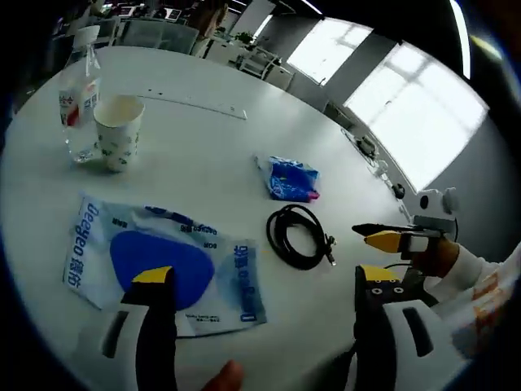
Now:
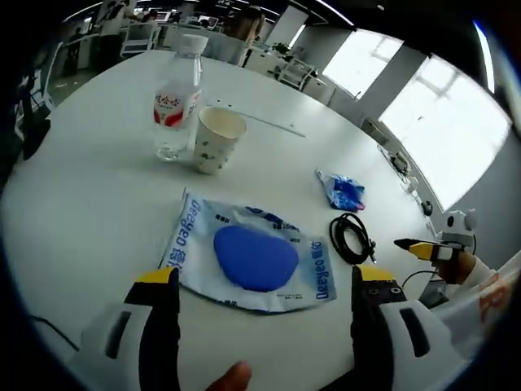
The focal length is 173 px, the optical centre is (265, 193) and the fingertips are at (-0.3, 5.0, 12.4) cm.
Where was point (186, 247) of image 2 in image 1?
[84, 257]
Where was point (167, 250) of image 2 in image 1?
[67, 260]
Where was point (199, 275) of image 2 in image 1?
[98, 289]
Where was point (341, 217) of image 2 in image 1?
[283, 210]
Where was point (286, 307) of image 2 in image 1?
[197, 331]
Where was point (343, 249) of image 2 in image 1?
[286, 252]
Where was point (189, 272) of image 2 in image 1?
[87, 285]
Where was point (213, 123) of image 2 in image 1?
[107, 113]
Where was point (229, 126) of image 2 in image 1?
[125, 114]
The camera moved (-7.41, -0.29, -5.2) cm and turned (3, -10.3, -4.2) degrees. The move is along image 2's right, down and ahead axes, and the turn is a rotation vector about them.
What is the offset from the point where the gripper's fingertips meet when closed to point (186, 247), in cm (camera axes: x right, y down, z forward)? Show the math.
Same point in image 1: (84, 257)
Lens distortion: too large to triangulate
Depth by eye ~ 15.8 cm
Right of the camera ~ -8.1 cm
Down from the camera ~ 5.5 cm
Offset = (right, down, depth) - fingertips = (-8.1, 5.5, 15.8) - (-0.3, 5.0, 12.4) = (-7.8, 0.5, 3.4) cm
Is that point where the fingertips would close? no
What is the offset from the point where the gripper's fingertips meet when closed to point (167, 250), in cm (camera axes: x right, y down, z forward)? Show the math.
Same point in image 1: (67, 260)
Lens distortion: too large to triangulate
Depth by eye ~ 14.3 cm
Right of the camera ~ -9.6 cm
Down from the camera ~ 5.6 cm
Offset = (right, down, depth) - fingertips = (-9.6, 5.6, 14.3) - (-0.3, 5.0, 12.4) = (-9.3, 0.6, 1.9) cm
Is that point where the fingertips would close? no
